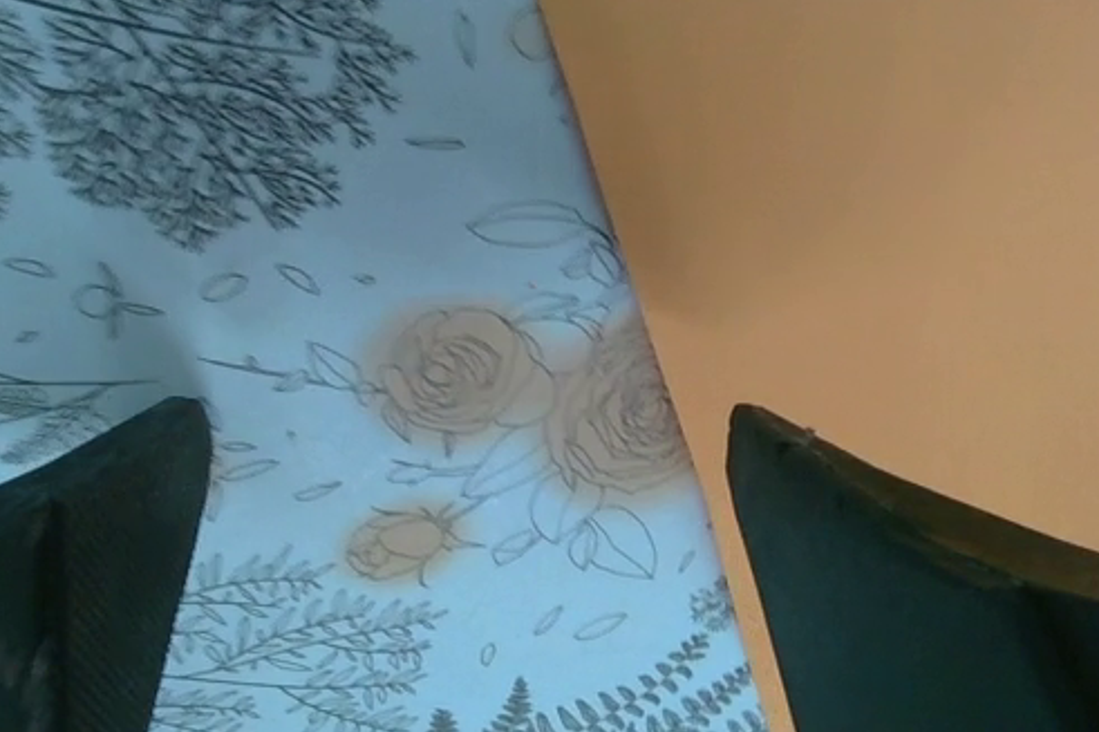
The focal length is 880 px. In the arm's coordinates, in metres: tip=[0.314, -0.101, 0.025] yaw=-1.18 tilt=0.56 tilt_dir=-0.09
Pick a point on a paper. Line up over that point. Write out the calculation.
Paper: pixel (871, 43)
Spot straight below the gripper: (443, 382)
Error right in the image ≈ 0.078 m
Error up in the image ≈ 0.059 m
Image right, in the arm's axes = (cos(yaw), sin(yaw)) = (cos(-1.18), sin(-1.18)) = (0.381, -0.925)
Image up, in the arm's axes = (-sin(yaw), cos(yaw)) = (0.925, 0.381)
Move = error right × image right + error up × image up = 0.078 × (0.381, -0.925) + 0.059 × (0.925, 0.381) = (0.084, -0.050) m
New position = tip + move = (0.314, -0.101) + (0.084, -0.050) = (0.398, -0.151) m
Length of the move = √(0.084² + (-0.050)²) = 0.098 m
Lined up before the move (within 0.02 m)? 0.098 ≥ 0.02, so no
